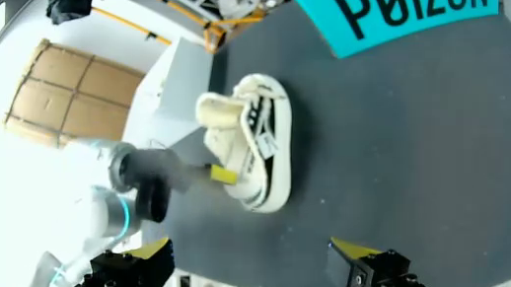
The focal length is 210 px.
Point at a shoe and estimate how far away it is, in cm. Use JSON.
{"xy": [249, 123], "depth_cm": 28.9}
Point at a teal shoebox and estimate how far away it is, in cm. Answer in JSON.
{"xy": [372, 9], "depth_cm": 19.2}
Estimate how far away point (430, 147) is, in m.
0.187
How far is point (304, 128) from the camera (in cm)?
32.7
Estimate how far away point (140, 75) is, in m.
1.475
